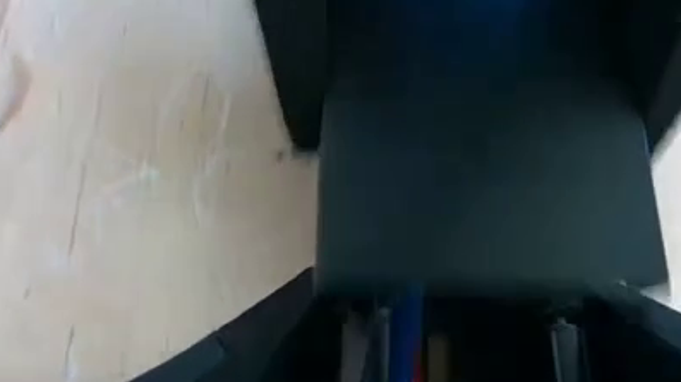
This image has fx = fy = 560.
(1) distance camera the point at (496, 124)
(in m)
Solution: 0.083 metres.
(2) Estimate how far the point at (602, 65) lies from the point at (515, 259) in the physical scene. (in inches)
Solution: 1.4 inches.
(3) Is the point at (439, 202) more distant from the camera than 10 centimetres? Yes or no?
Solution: No.
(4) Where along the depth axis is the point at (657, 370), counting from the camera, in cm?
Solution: 7.0 centimetres.
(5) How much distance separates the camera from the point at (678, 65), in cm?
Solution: 7.9 centimetres.
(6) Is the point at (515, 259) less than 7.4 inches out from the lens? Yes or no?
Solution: Yes.
